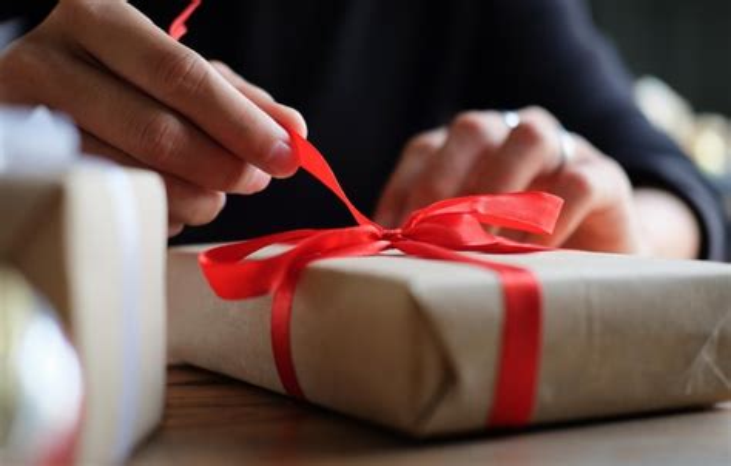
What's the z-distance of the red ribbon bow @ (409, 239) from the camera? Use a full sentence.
Relative to the camera, the red ribbon bow @ (409, 239) sits at a depth of 55.5 centimeters.
